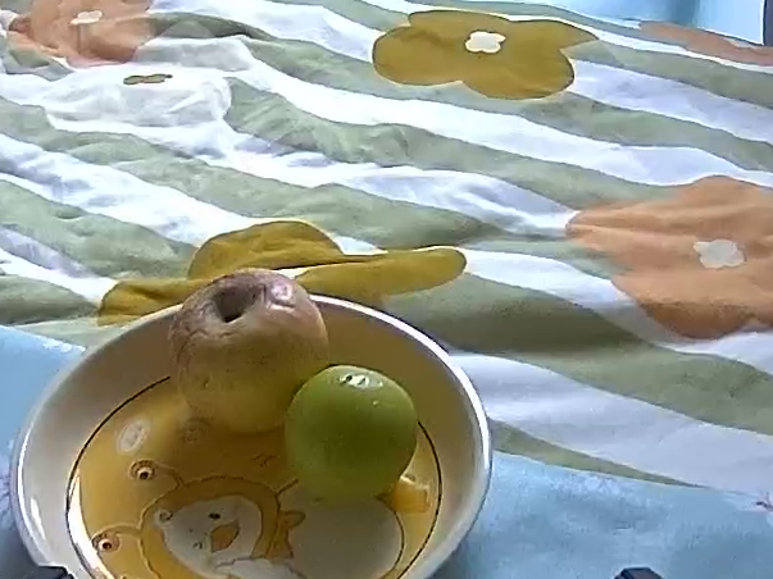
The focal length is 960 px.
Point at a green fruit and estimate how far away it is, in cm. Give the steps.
Position in the image: (350, 431)
Opposite edges: (351, 366), (351, 501)
Apparent size = 501 - 366 = 135 px
True size ~ 5.4 cm
Depth = focal length * true size / apparent size = 960 * 5.4 / 135 = 38.4 cm
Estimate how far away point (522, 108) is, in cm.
104.7
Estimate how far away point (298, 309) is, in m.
0.41
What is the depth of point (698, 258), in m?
0.83
